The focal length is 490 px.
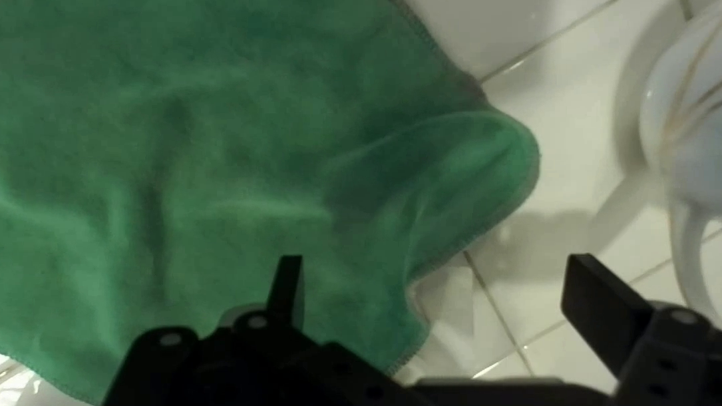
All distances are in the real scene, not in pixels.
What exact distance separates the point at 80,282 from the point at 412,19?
0.499 ft

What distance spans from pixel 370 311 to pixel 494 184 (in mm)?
68

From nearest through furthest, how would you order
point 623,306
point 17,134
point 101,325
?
1. point 623,306
2. point 17,134
3. point 101,325

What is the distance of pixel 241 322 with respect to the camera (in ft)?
0.371

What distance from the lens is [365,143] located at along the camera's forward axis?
0.181 meters

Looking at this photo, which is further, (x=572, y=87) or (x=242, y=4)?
(x=572, y=87)

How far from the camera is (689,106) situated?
155mm

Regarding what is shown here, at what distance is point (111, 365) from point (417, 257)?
0.413 ft

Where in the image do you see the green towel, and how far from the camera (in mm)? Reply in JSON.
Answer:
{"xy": [182, 168], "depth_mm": 170}

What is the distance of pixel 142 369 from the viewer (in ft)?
0.314

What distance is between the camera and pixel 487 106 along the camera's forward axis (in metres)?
0.186

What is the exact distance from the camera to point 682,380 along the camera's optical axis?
3.51 inches

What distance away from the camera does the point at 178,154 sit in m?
0.168

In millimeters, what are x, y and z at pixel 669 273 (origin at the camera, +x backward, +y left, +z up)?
(-225, -139, -32)

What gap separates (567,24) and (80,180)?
18.0 cm

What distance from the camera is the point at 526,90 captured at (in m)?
0.187

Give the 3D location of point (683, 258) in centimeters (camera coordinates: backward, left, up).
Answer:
(-16.3, -10.5, -1.8)

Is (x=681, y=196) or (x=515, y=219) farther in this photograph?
(x=515, y=219)
